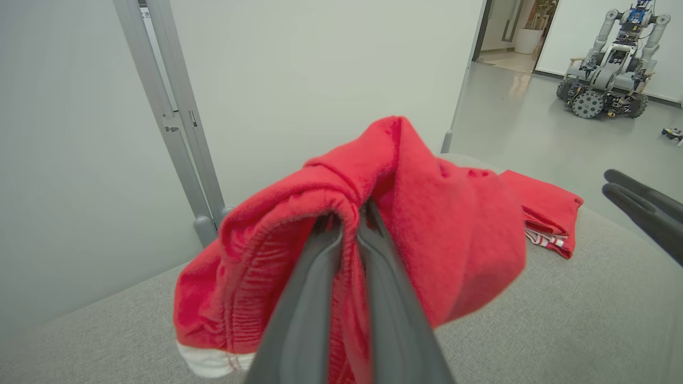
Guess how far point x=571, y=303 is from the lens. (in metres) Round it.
0.34
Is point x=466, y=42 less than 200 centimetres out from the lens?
Yep
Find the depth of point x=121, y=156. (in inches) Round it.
20
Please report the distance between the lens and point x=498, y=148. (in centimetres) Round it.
183
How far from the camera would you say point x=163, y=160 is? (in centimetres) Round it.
55
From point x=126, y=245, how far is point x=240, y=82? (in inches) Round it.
18
